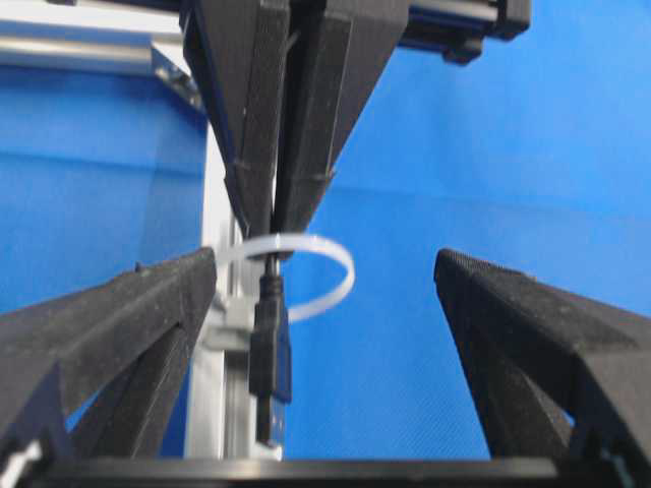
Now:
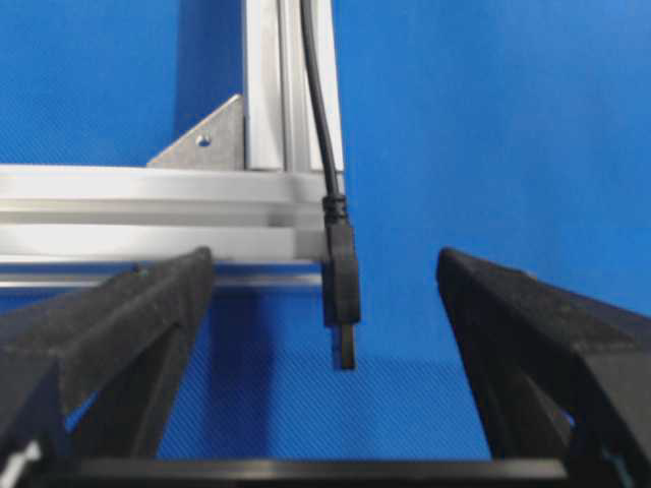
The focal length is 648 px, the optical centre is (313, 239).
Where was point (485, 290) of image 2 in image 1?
on the gripper
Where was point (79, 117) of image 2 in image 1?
out of view
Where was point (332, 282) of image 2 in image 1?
moved
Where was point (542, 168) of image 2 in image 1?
out of view
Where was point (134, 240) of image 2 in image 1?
out of view
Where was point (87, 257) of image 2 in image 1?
out of view
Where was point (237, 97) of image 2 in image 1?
out of view
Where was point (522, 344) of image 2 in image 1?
on the gripper
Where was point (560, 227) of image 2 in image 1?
out of view
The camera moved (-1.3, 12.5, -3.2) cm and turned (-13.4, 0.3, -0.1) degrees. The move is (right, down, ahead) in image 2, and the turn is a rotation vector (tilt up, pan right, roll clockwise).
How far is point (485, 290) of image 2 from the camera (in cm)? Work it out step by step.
Match in image 1: it moves with the camera, so can't triangulate
Depth by eye ≈ 11.9 cm
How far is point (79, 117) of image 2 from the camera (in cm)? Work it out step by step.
Match in image 1: out of view, so can't triangulate
Depth by eye ≈ 22.3 cm
